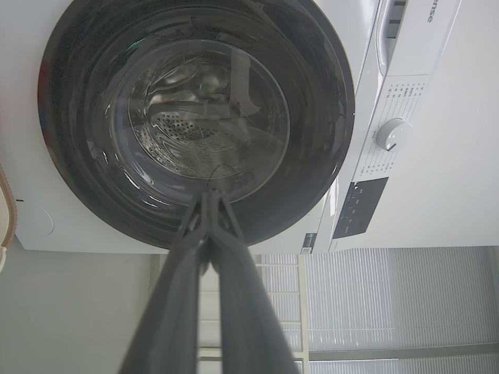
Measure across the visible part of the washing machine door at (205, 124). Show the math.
Real size ≈ 47.8 cm
Edge pixels: (41, 124), (350, 124)
Size in the image = 350 - 41 = 309 px
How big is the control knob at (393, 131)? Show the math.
Real size ≈ 5.8 cm
Edge pixels: (384, 149), (401, 118)
Size in the image = √((401 - 384)² + (149 - 118)²) = 35 px
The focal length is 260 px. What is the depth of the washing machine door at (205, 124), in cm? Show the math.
Distance = focal length × real size / size in the image = 260 × 47.8 / 309 = 40.2 cm
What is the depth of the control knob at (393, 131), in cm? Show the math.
Distance = focal length × real size / size in the image = 260 × 5.8 / 35 = 43.1 cm
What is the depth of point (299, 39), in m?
0.331
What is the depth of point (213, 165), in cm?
51.9
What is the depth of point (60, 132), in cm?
39.8
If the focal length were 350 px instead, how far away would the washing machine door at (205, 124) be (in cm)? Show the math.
Distance = focal length × real size / size in the image = 350 × 47.8 / 309 = 54.1 cm
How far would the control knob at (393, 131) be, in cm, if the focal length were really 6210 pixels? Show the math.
Distance = focal length × real size / size in the image = 6210 × 5.8 / 35 = 1029.1 cm
